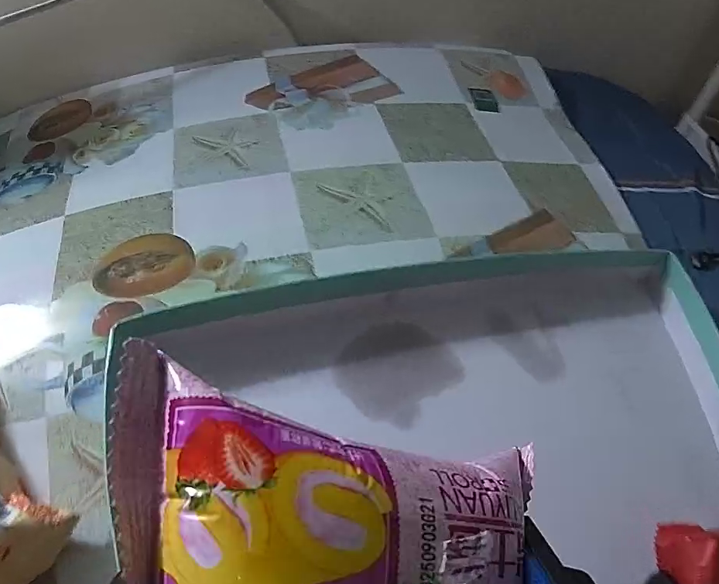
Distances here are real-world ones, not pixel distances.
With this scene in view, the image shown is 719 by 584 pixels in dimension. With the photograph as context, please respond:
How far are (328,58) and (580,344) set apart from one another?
264mm

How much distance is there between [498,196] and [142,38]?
0.283 meters

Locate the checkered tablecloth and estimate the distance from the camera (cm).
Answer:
(273,177), 26.4 cm

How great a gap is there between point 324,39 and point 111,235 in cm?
23.8

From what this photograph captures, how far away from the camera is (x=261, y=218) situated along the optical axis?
24.5 cm

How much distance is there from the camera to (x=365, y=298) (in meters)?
0.204

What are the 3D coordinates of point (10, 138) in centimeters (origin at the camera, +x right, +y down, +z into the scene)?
(-26.1, -13.7, 28.1)

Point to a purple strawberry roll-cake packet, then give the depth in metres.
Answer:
(320, 541), 0.065 metres

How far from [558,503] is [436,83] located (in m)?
0.293

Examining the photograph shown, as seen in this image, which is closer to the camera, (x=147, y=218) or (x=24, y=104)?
(x=147, y=218)

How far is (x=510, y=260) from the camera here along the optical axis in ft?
0.698

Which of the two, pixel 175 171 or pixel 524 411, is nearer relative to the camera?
pixel 524 411

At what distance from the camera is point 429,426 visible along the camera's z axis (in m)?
0.189

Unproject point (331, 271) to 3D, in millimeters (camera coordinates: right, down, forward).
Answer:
(-13, -10, 230)

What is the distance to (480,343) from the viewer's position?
215 millimetres

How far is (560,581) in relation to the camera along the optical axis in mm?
74

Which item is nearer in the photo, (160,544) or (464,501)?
(160,544)

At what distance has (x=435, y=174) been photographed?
0.279 metres

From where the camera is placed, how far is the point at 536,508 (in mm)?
174
